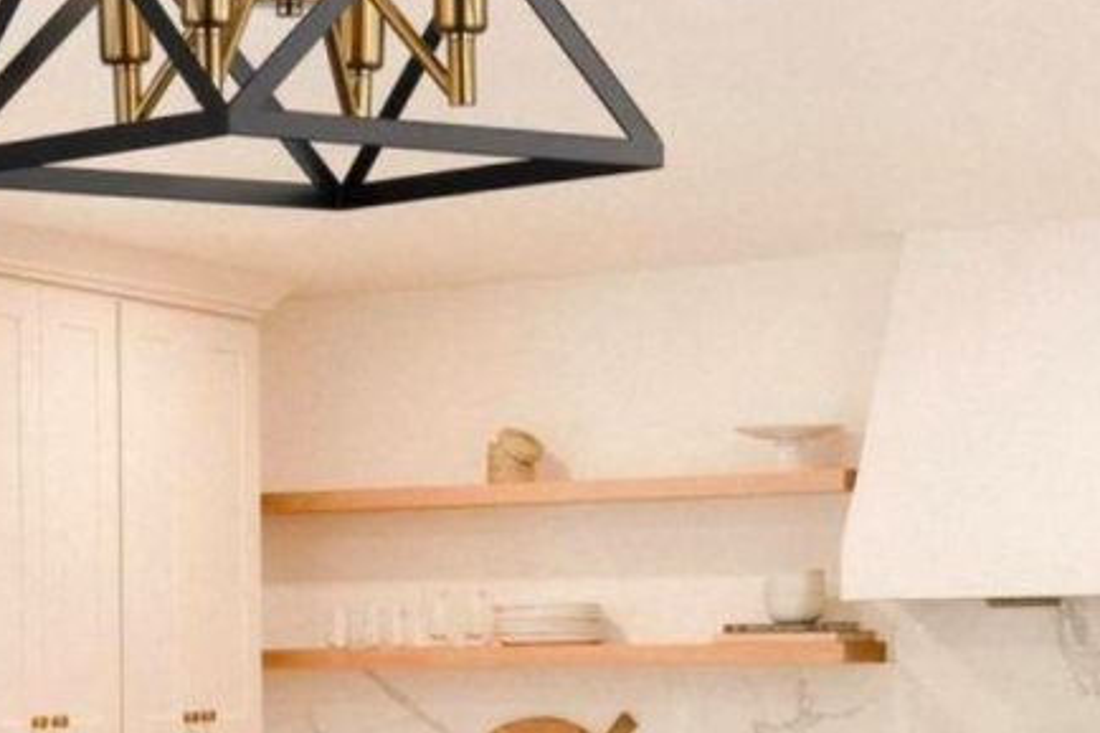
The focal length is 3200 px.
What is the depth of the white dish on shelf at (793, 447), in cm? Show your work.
Edges: (739, 435), (850, 435)
True size ≈ 26.2 cm
Apparent size = 850 - 739 = 111 px
Distance = focal length * true size / apparent size = 3200 * 26.2 / 111 = 755.3 cm
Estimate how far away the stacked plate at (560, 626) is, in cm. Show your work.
Edges: (493, 624), (611, 623)
True size ≈ 28.7 cm
Apparent size = sqrt((611 - 493)^2 + (624 - 623)^2) = 118 px
Distance = focal length * true size / apparent size = 3200 * 28.7 / 118 = 778.3 cm
